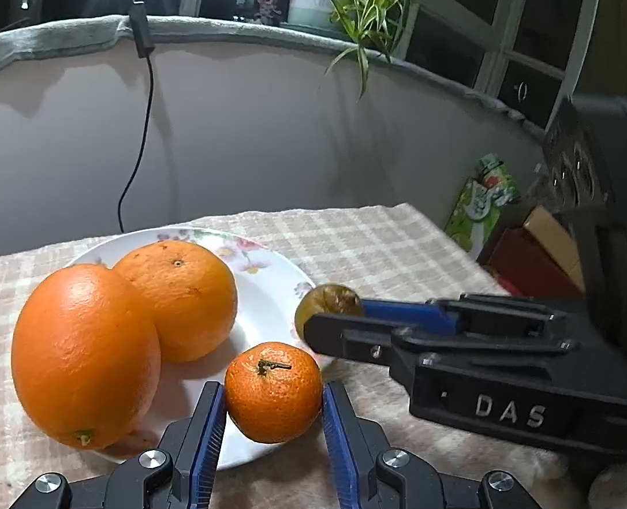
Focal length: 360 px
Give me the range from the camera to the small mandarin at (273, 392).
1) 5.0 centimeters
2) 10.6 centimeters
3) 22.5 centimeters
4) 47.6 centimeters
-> 2) 10.6 centimeters
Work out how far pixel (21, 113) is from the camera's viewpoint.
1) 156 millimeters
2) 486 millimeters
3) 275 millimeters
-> 3) 275 millimeters
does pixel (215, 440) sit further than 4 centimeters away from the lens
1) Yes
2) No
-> 1) Yes
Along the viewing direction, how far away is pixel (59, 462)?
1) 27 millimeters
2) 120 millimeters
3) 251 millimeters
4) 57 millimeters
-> 2) 120 millimeters
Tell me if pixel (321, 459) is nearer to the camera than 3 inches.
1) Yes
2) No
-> 2) No
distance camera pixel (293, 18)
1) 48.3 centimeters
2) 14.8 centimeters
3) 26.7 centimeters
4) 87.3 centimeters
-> 1) 48.3 centimeters
